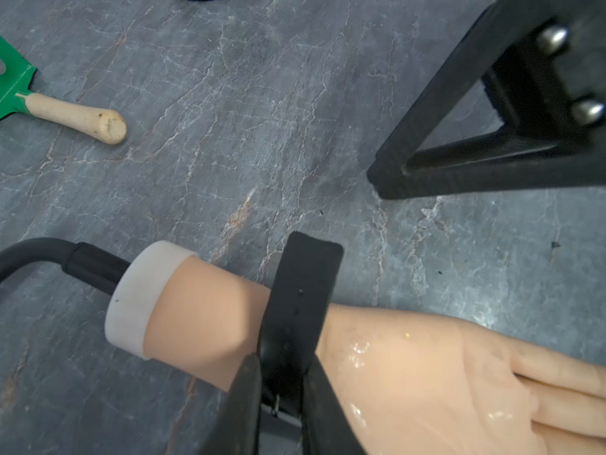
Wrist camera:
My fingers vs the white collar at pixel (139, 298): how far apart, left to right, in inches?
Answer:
2.2in left
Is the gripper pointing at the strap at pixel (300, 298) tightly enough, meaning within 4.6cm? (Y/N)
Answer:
Y
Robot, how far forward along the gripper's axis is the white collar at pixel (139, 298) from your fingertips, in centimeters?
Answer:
1.8cm
